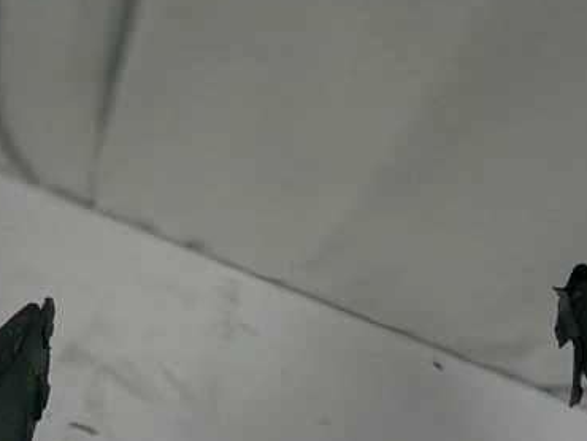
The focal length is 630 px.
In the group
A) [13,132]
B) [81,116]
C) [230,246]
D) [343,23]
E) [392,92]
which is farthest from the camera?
[230,246]

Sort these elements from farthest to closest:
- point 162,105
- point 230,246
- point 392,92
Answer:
point 230,246, point 162,105, point 392,92

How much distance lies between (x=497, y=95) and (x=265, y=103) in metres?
0.099

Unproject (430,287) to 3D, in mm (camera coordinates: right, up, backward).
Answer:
(78, -38, -378)

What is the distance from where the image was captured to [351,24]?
0.245 metres

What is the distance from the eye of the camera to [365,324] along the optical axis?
1.448 feet

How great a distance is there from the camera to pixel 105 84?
308 mm

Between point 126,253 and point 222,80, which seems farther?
point 126,253

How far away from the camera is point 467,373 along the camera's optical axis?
1.460ft

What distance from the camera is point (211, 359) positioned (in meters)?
0.388

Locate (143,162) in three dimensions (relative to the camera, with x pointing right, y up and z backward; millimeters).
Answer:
(-85, 33, -352)

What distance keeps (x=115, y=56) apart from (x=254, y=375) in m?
0.208

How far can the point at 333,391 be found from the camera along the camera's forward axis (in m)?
0.403

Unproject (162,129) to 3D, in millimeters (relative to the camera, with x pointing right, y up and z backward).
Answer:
(-68, 47, -320)

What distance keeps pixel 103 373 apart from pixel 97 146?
13.0cm

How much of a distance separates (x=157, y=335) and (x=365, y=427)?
0.447 feet

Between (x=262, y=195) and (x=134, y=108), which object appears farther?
(x=262, y=195)

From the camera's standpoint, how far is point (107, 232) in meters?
0.419

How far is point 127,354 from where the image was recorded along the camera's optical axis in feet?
1.216

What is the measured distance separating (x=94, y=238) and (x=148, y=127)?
12.3 centimetres

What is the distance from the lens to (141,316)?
389mm

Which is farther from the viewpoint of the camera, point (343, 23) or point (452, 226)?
point (452, 226)

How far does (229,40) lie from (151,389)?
20.7 cm
